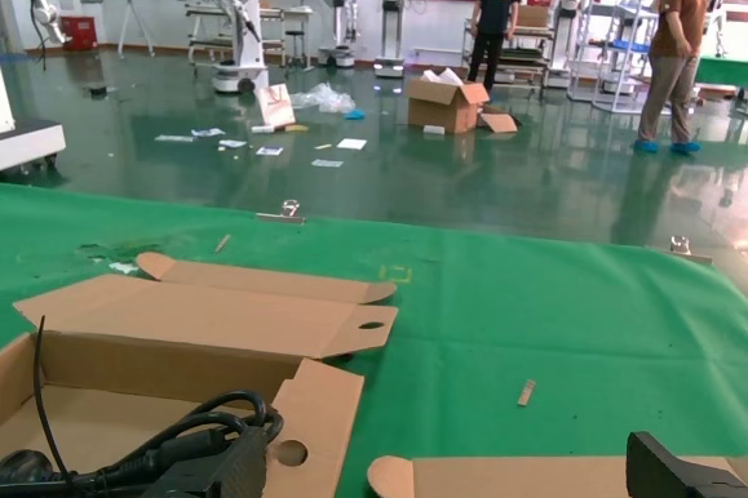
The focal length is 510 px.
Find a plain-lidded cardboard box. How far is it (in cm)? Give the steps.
Position in the image: (446, 106)
Endpoints: (410, 103), (478, 109)
Apparent span = sqrt((478 - 410)^2 + (109 - 103)^2) = 68 px
True span ≈ 57.9 cm
Depth = focal length * true span / apparent span = 510 * 57.9 / 68 = 434.2 cm
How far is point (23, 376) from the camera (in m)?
0.392
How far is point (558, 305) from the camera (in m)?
0.583
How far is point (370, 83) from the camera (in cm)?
563.8
